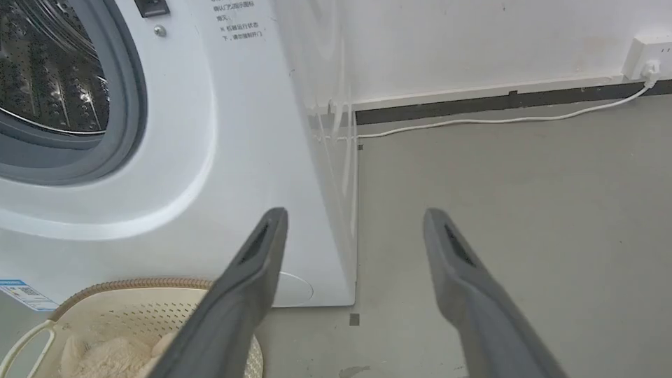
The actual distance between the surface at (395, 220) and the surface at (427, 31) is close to 423mm.
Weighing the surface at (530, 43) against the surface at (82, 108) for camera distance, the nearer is the surface at (82, 108).
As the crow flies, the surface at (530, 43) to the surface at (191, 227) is 783mm.
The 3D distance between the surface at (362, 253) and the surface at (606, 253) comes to 421mm.
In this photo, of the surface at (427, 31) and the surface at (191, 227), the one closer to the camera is the surface at (191, 227).
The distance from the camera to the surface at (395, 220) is 690mm.
